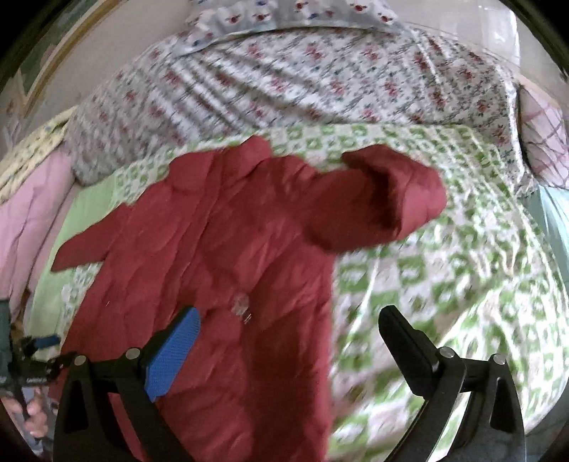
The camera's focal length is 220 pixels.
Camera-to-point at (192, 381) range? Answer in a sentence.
In camera coordinates, the point at (192, 381) has a depth of 7.5 inches.
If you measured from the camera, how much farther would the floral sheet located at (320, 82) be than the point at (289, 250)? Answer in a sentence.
From the viewpoint, the floral sheet located at (320, 82) is farther than the point at (289, 250) by approximately 5.8 inches.
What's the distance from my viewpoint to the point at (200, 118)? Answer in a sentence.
From the lens, the point at (200, 118) is about 18.7 inches away.
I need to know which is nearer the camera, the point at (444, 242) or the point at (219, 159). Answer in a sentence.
Between the point at (219, 159) and the point at (444, 242), the nearer to the camera turns out to be the point at (444, 242).
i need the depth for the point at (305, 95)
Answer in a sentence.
The distance between the lens and the point at (305, 95) is 17.5 inches.
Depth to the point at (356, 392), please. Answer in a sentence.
Looking through the camera, the point at (356, 392) is about 6.8 inches away.
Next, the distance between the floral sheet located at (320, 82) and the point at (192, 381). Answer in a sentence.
Measured point to point, the floral sheet located at (320, 82) and the point at (192, 381) are 24.5 inches apart.
